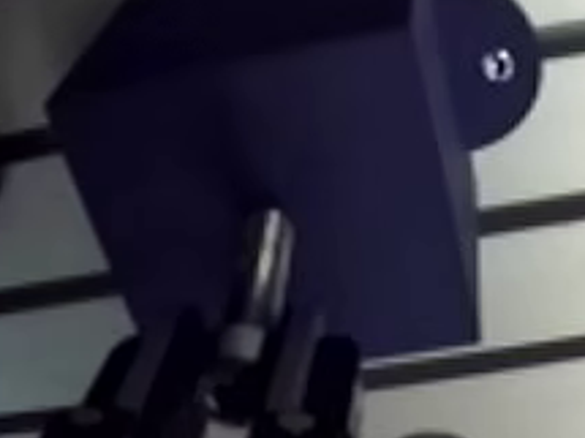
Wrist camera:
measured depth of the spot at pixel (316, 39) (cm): 19
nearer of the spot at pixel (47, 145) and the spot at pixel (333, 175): spot at pixel (333, 175)
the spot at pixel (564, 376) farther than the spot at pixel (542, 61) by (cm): 5
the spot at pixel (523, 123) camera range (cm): 27
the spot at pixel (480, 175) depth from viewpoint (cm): 28
